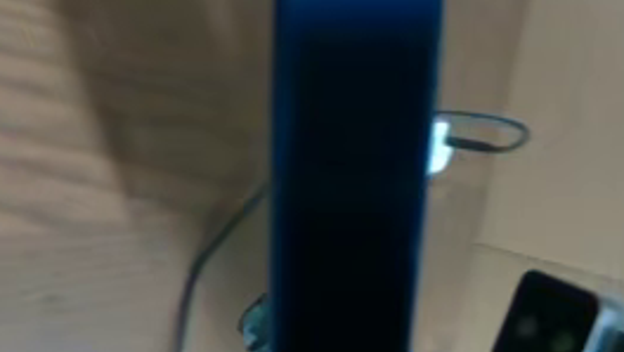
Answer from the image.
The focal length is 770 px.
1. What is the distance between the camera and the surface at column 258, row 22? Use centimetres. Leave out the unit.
43.8
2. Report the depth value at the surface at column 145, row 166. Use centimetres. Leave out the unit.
37.9
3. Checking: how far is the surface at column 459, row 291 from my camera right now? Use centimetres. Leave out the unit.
98.1
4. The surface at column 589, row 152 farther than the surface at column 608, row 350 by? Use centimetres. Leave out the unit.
67.5
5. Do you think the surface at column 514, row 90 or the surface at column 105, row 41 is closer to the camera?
surface at column 105, row 41
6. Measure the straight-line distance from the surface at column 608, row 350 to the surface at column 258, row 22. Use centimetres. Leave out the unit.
26.4
